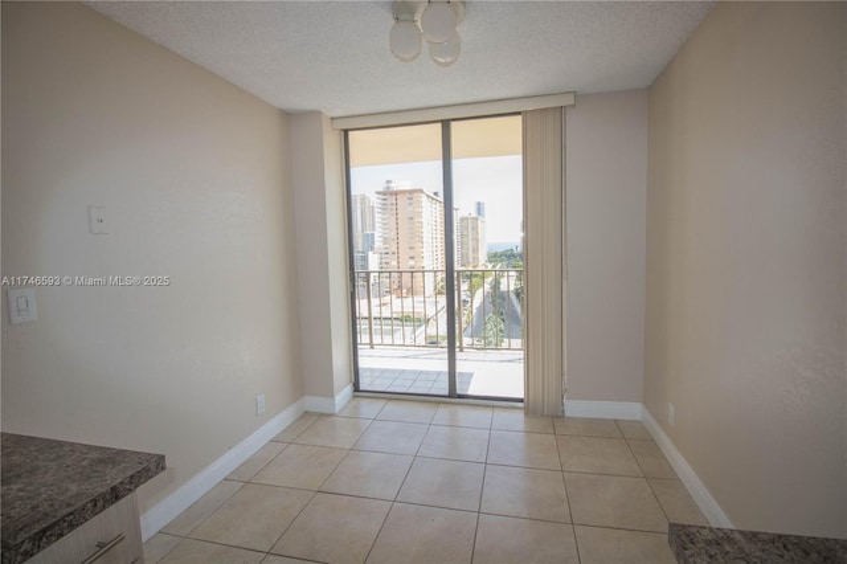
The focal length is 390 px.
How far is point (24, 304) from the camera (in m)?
1.35
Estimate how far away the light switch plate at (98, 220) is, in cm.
161.4
